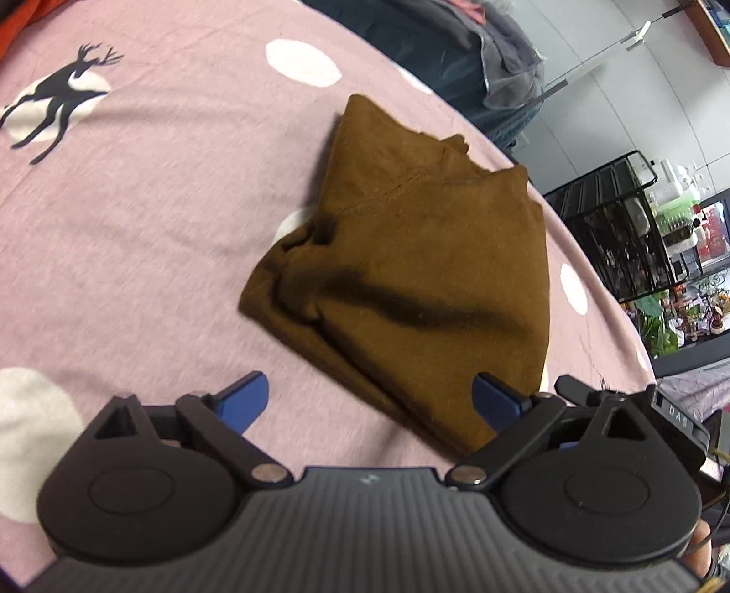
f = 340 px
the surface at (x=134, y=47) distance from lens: 14.8 cm.
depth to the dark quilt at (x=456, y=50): 55.7 cm.
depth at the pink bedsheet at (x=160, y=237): 14.4 cm.
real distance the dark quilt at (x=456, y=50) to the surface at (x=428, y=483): 76.3 cm.
